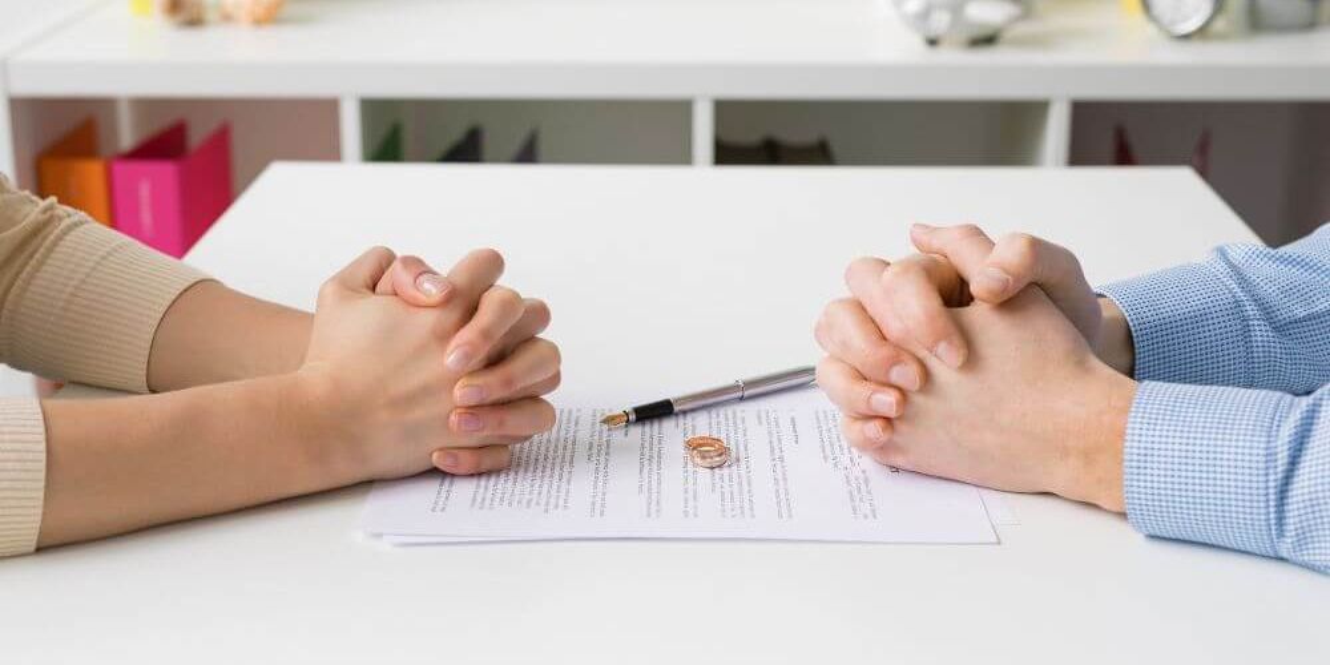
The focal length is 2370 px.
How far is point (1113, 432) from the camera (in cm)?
116.6
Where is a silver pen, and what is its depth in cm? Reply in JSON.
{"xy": [714, 397], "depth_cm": 125.7}
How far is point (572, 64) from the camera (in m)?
2.107
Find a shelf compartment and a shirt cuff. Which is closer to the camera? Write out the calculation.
Shelf compartment: at (539, 116), depth ≈ 256.8 cm
Shirt cuff: at (1202, 463), depth ≈ 115.7 cm
Compare the depths: 115.7 < 256.8
Answer: shirt cuff
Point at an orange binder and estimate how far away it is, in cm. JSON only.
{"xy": [77, 173], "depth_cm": 218.5}
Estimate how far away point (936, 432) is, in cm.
118.3
